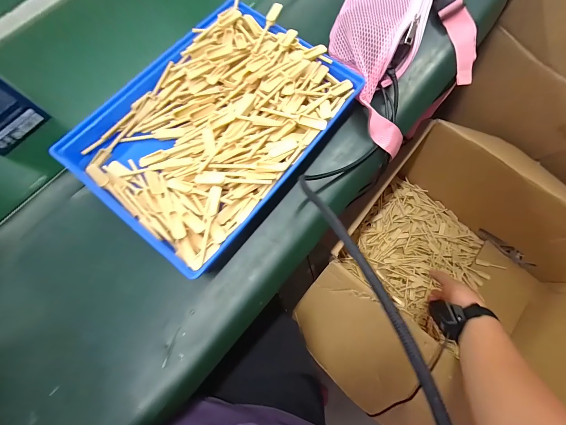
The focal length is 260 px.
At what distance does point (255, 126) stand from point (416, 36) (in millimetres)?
240

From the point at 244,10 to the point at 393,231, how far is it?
62.5cm

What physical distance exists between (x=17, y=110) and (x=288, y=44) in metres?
0.351

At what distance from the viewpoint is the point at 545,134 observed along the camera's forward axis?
61.4 centimetres

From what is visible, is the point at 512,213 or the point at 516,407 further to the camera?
the point at 512,213

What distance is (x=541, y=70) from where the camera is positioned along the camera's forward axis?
21.70 inches

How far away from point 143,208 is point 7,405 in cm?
23.9

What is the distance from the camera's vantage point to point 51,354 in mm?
295

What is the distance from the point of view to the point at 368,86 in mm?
347

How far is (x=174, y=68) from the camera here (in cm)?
35.2

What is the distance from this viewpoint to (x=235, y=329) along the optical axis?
0.298 m

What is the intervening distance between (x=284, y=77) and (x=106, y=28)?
501 mm

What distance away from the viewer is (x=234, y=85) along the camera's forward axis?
1.092 ft

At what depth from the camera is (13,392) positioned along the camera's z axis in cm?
28.1

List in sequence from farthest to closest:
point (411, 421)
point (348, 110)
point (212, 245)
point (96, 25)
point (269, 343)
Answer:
point (96, 25) > point (411, 421) > point (269, 343) > point (348, 110) > point (212, 245)

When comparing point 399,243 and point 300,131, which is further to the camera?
point 399,243

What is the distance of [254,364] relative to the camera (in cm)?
40.7

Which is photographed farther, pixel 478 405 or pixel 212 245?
pixel 478 405

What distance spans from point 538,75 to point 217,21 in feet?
2.216

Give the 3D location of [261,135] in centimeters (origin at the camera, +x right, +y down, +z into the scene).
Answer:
(-2.7, -9.5, 32.0)

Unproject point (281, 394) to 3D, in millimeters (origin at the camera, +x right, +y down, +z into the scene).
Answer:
(-2, 271, 397)

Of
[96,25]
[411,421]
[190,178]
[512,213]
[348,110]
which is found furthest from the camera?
[512,213]

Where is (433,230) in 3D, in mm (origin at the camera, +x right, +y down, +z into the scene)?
(429, 49, 749)
